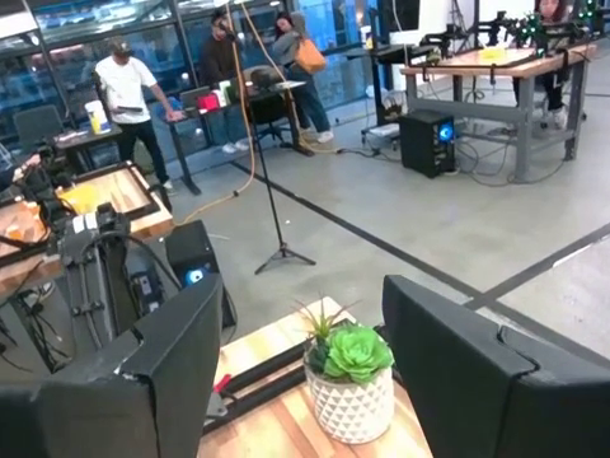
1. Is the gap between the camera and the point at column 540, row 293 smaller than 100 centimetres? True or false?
False.
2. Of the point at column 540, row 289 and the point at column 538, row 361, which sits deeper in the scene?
The point at column 540, row 289.
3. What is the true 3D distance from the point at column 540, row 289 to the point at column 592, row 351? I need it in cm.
About 45 centimetres.
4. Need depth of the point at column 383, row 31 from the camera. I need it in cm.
About 424 centimetres.
